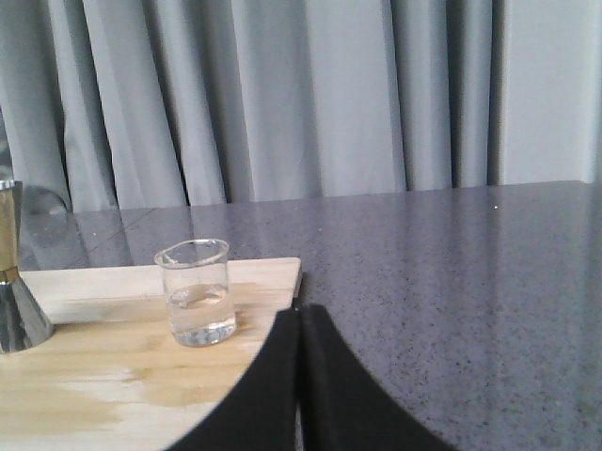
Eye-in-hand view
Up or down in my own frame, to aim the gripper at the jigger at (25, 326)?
down
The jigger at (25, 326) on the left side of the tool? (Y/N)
Y
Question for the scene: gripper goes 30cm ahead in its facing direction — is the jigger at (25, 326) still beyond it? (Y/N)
N
